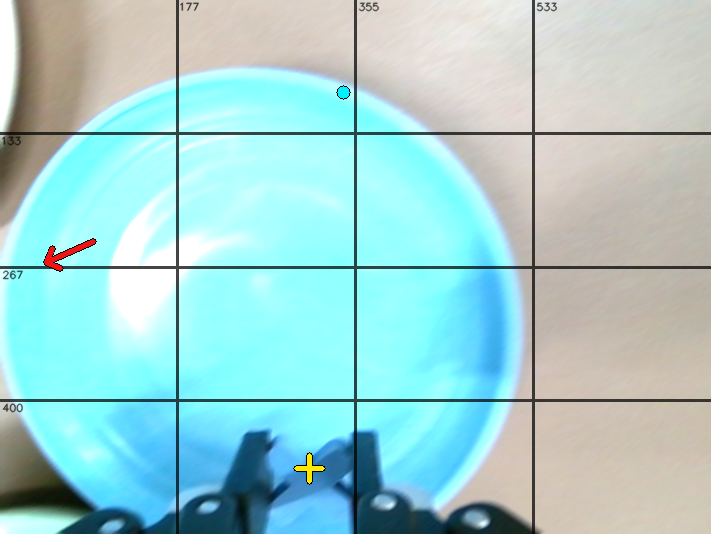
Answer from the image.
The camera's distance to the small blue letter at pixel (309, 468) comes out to 15.4 centimetres.
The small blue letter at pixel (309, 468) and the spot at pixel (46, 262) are 13.3 centimetres apart.
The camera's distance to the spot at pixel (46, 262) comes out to 20.5 centimetres.
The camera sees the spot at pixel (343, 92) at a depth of 18.4 centimetres.
